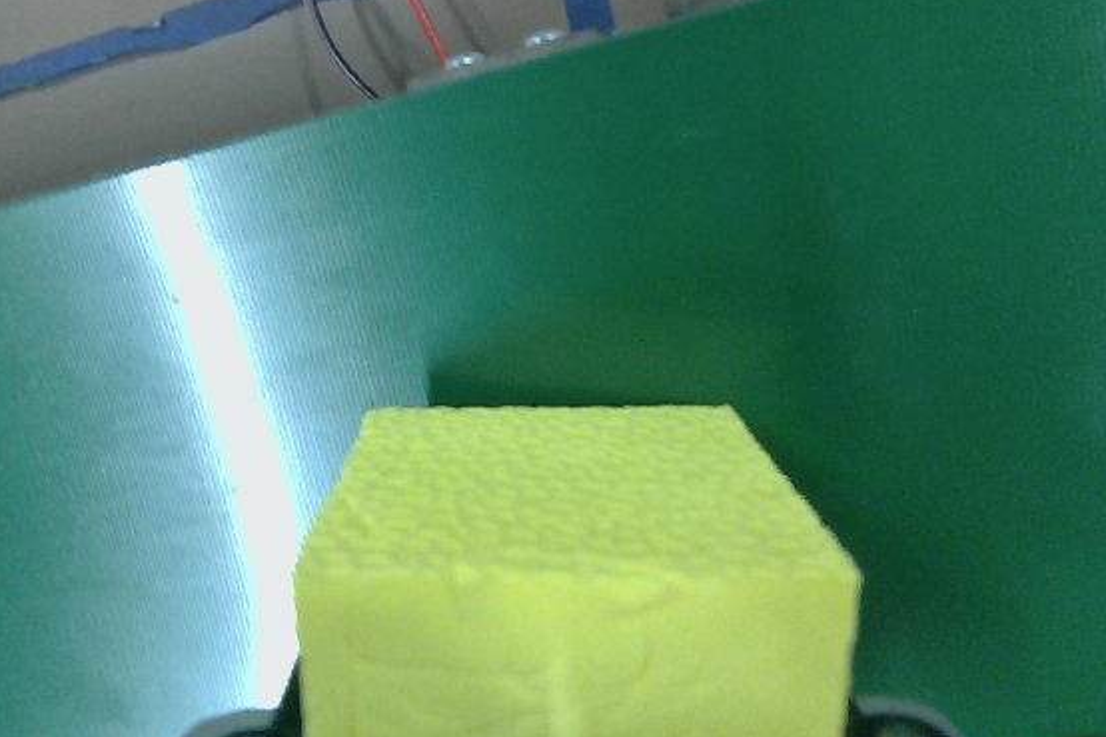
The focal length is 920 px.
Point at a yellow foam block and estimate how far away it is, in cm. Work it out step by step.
Location: (553, 598)
Edge pixels: (296, 598), (857, 598)
Size in the image = 857 - 296 = 561 px
Real size ≈ 6.1 cm
Depth = focal length * real size / size in the image = 920 * 6.1 / 561 = 10.0 cm
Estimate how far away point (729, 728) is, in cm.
10.3
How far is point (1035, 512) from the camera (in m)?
0.146
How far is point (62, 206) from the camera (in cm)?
17.5
